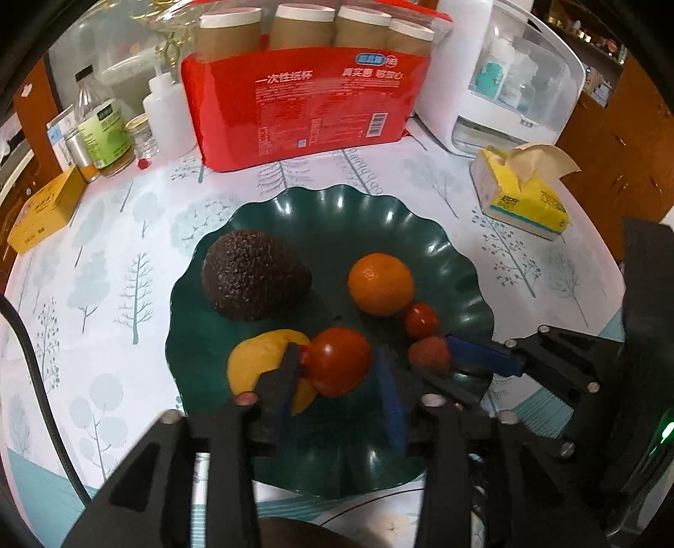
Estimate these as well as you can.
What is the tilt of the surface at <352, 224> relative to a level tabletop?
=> 23°
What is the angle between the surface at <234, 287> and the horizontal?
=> 34°
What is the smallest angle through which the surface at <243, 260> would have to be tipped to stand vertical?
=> 75°
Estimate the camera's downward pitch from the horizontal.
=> 58°
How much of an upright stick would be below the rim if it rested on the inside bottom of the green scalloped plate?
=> 19mm
